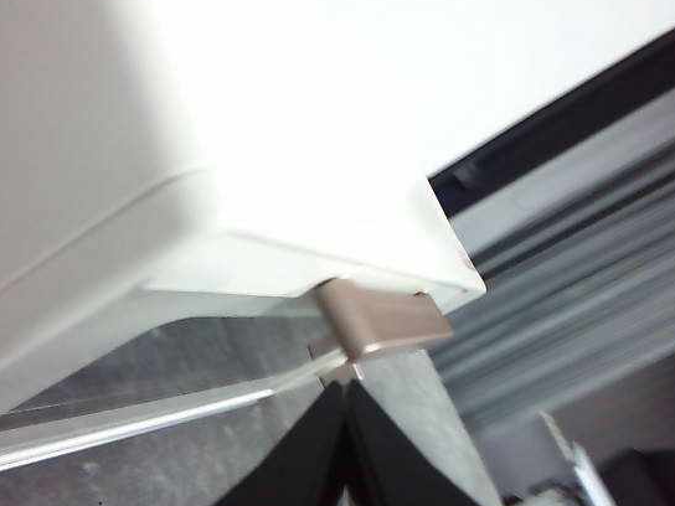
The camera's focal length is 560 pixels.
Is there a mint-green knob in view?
no

Where in the image do you see the tan handle, and how far from the camera (in mm)?
380,321, 200mm

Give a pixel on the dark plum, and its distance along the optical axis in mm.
not in this picture

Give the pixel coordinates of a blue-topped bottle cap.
no blue-topped bottle cap in this image

